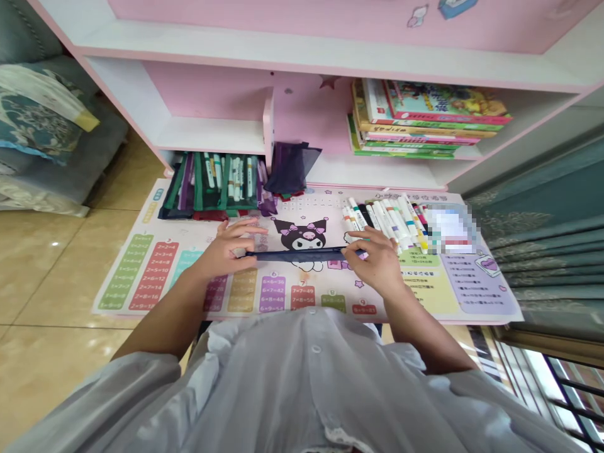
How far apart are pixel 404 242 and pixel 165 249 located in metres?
0.51

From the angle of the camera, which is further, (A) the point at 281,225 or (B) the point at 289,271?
(A) the point at 281,225

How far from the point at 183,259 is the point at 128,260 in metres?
0.11

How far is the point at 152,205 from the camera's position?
430 mm

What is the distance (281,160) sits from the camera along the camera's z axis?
51.9 centimetres

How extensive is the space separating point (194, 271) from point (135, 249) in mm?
198

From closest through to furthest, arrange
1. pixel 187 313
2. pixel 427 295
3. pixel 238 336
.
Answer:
pixel 238 336 < pixel 187 313 < pixel 427 295

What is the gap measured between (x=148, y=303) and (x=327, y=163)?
23.78 inches

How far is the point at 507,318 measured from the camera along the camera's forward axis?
17.02 inches

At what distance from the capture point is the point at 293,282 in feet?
1.29

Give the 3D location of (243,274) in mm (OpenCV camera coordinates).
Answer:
(-119, 129, 385)

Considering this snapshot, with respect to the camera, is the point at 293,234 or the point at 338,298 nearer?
the point at 338,298

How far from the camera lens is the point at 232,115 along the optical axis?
18.11 inches

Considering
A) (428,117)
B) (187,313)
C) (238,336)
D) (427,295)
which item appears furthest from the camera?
(427,295)

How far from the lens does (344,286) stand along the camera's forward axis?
403 millimetres

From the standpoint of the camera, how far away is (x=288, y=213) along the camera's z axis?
474 mm

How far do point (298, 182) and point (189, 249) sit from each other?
0.32 meters

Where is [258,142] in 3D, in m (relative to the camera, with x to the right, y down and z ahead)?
(-0.104, -0.261, 0.449)

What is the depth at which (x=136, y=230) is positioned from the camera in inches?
15.60

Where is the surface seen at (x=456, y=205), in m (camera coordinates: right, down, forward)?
(0.413, -0.076, 0.561)

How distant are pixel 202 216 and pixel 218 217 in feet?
0.11

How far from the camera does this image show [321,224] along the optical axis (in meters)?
0.47

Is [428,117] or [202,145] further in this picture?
[202,145]
